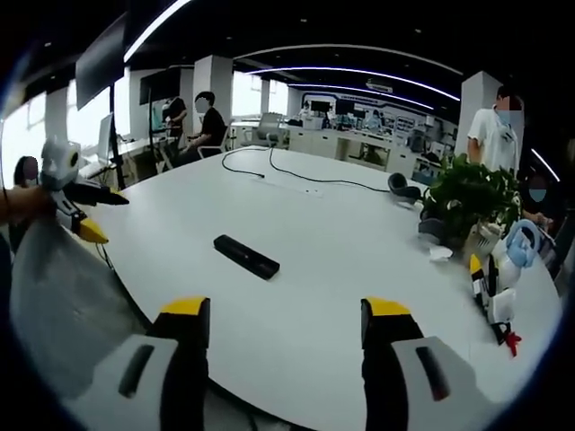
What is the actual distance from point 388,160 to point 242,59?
451.9 centimetres

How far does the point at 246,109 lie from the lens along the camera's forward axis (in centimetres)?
521.2

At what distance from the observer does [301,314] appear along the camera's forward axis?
26.0 cm

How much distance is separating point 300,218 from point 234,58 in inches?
199.21

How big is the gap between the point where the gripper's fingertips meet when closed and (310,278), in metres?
0.209

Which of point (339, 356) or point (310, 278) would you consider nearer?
point (339, 356)

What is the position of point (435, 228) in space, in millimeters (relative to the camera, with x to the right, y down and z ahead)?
(382, 36, 373)

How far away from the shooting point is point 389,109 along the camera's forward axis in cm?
501.2

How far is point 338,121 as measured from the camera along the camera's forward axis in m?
4.832

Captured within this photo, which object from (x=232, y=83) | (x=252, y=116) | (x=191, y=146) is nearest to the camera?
(x=191, y=146)

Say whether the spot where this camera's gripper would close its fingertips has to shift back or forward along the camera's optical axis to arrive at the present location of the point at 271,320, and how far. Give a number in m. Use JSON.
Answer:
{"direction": "forward", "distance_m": 0.122}

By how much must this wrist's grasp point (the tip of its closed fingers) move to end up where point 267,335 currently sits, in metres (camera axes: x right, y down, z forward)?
(-0.038, 0.115, 0.099)

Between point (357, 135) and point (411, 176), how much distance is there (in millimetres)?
1195

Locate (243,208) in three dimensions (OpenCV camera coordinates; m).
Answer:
(-0.122, -0.016, 0.526)

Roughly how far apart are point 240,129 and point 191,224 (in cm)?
309.9

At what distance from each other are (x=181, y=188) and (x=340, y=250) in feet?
1.959

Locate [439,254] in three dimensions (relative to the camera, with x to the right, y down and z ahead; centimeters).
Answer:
(37.1, 9.7, 33.8)

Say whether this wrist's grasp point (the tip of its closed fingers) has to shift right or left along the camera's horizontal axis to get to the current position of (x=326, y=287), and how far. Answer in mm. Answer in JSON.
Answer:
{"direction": "right", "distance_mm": 59}

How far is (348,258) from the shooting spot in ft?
1.230

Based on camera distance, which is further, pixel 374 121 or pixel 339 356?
pixel 374 121

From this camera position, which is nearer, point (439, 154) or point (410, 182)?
point (410, 182)

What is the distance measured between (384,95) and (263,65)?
4.002 metres

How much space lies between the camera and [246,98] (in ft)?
16.536

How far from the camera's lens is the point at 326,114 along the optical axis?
4955mm

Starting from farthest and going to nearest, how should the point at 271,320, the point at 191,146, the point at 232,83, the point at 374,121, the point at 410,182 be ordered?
the point at 374,121 > the point at 232,83 > the point at 191,146 > the point at 410,182 > the point at 271,320

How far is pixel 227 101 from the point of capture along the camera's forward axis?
4.031 m

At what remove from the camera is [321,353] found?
0.204 meters
